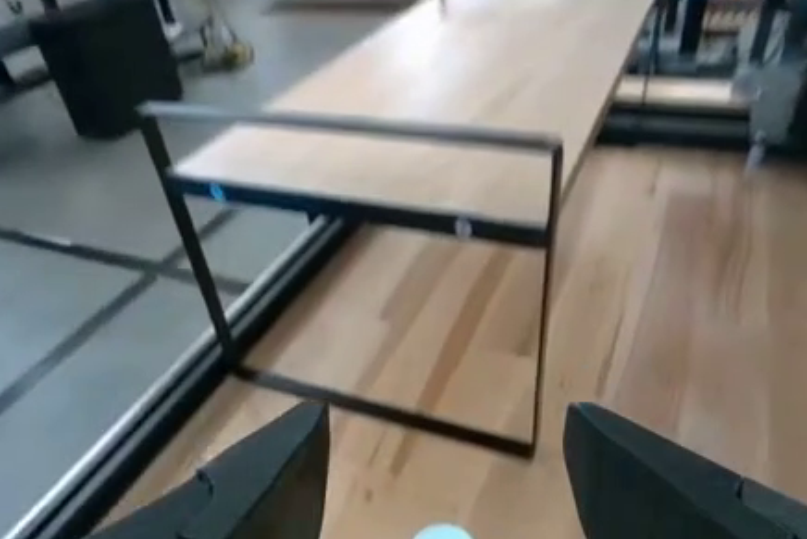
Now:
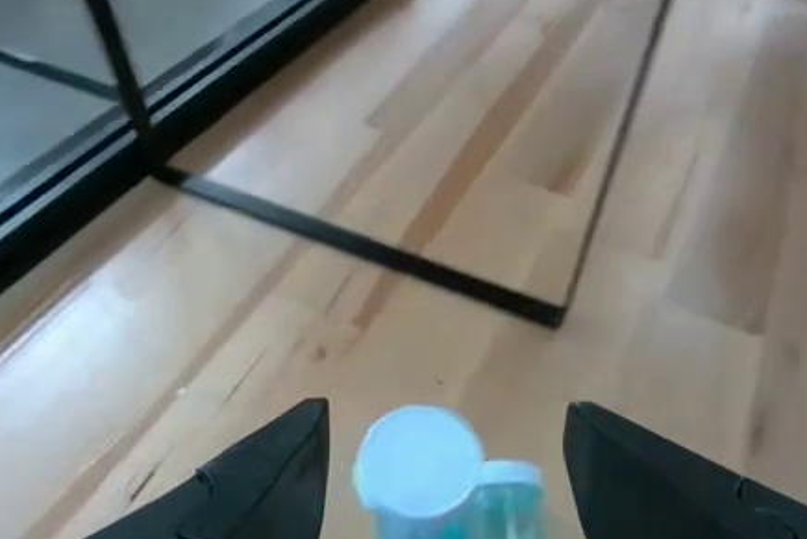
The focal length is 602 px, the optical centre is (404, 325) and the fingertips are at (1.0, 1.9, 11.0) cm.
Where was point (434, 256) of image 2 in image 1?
[441, 415]
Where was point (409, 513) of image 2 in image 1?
out of view
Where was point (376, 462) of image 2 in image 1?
out of view
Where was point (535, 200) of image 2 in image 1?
[507, 364]
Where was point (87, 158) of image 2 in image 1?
[192, 369]
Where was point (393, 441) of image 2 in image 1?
out of view
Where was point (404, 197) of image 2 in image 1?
[414, 372]
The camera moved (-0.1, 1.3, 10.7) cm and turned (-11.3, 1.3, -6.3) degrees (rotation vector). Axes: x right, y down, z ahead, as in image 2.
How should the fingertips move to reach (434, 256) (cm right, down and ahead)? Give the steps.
Match in image 1: (441, 415)
Lens distortion: small
Without the rotation = (441, 415) rotated by (11.3, -1.3, 6.3) degrees = (423, 299)
Parallax in y = 299 - 256 = 43 px
Pixels from centre = 299 - 325 = -26 px
Depth = (focal length * move down - pixels from centre * move ahead) / parallax = (602 * 1.3 - (-26) * 10.7) / 43 = (782.6 - (-278.2)) / 43 = 1060.8 / 43 = 24.7 cm
Right of the camera = (x - centre x) * depth / focal length = (434 - 404) * 24.7 / 602 = 1.2 cm
Down from the camera = (y - centre y) * depth / focal length = (256 - 325) * 24.7 / 602 = -2.8 cm
Offset = (right, down, depth) - fingertips = (1.2, -2.8, 24.7) - (1.0, 1.9, 11.0) = (0.2, -4.7, 13.7) cm
Would closing now pinch that exact spot? no
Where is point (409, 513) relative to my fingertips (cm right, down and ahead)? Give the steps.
Match in image 1: out of view, so can't triangulate
Depth ~ 11.9 cm
Right of the camera = (x - centre x) * depth / focal length = (409 - 404) * 11.9 / 602 = 0.1 cm
Down from the camera = (y - centre y) * depth / focal length = (513 - 325) * 11.9 / 602 = 3.7 cm
Offset = (right, down, depth) - fingertips = (0.1, 3.7, 11.9) - (1.0, 1.9, 11.0) = (-0.9, 1.8, 0.9) cm
Would closing now pinch that exact spot? no
